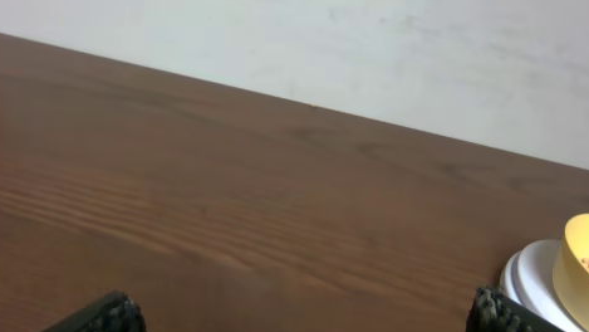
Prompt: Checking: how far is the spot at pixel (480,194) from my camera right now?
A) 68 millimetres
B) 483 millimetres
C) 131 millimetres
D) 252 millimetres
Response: B)

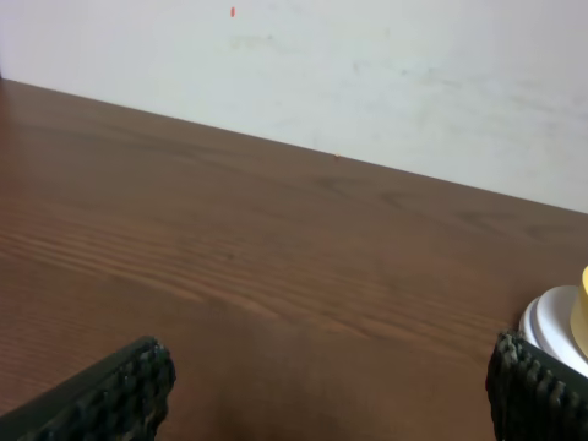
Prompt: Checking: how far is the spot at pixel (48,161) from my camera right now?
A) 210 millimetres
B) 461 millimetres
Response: B)

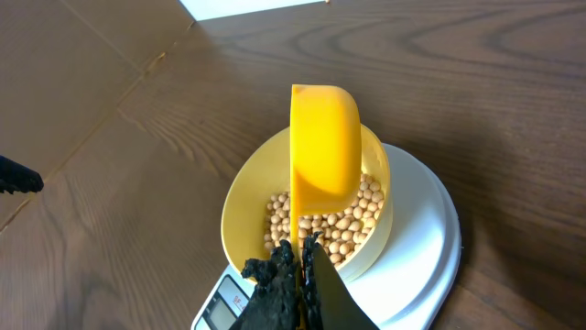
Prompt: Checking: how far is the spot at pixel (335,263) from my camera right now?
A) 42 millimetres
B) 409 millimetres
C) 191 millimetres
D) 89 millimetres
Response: C)

